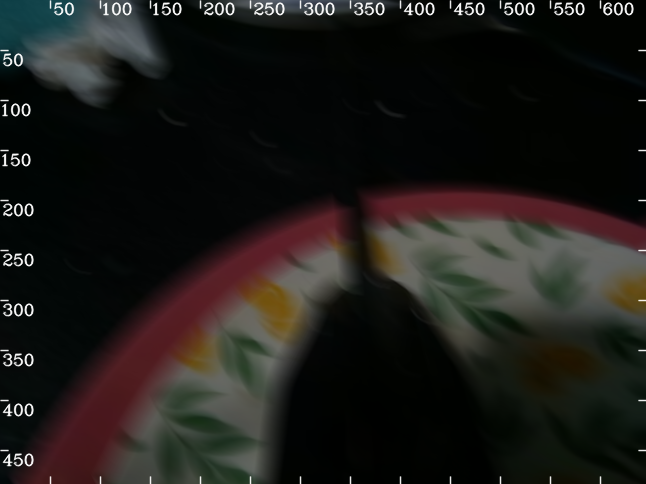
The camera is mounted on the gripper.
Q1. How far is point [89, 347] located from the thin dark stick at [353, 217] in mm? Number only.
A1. 93

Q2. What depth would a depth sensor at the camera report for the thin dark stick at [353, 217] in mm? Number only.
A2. 127

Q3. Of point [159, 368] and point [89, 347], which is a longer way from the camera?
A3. point [89, 347]

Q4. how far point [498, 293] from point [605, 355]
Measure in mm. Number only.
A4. 28

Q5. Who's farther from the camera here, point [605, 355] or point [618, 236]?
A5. point [618, 236]

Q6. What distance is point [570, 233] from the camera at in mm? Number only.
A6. 121

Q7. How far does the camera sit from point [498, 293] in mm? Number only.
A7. 112

